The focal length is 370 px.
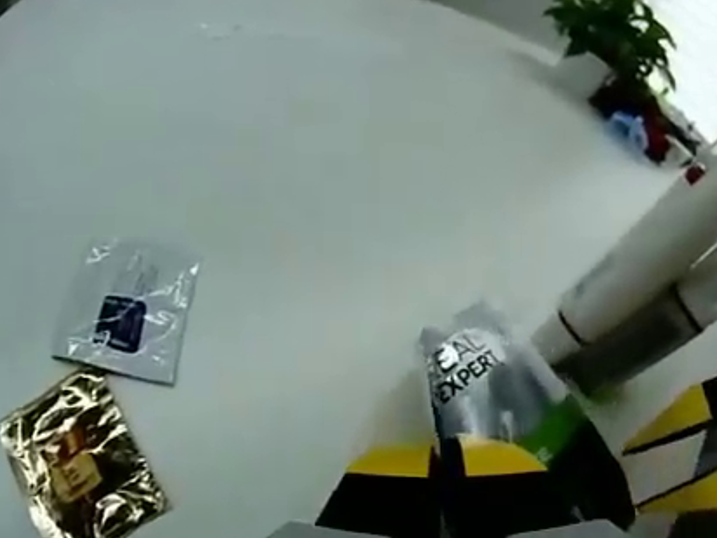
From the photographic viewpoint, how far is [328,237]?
19.3cm

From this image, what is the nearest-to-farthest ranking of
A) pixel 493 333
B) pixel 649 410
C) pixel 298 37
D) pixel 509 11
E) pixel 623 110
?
pixel 493 333, pixel 649 410, pixel 298 37, pixel 623 110, pixel 509 11

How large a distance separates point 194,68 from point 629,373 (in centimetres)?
38.7

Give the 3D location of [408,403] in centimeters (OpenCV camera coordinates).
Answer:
(2.0, 5.6, 14.7)

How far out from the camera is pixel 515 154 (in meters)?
0.341

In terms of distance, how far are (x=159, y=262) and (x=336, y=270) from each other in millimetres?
88

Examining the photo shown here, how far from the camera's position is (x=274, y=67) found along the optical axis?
0.302 meters

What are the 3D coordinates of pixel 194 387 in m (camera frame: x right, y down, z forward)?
(-0.065, 0.044, 0.127)

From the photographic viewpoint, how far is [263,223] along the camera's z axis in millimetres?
186

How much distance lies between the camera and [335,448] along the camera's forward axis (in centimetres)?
12.8

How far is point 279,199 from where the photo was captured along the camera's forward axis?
7.88 inches

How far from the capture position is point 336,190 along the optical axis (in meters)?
0.218

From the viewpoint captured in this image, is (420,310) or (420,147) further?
(420,147)

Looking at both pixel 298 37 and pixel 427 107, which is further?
pixel 298 37

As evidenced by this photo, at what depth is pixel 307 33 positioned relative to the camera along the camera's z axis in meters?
0.387

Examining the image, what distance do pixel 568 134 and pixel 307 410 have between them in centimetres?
54.7

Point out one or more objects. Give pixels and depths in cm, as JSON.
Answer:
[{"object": "potted plant", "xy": [615, 35], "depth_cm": 55.1}, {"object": "white table", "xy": [277, 148], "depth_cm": 22.8}, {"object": "white tube", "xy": [677, 232], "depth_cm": 10.1}]

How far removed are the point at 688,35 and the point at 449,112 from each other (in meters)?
2.176
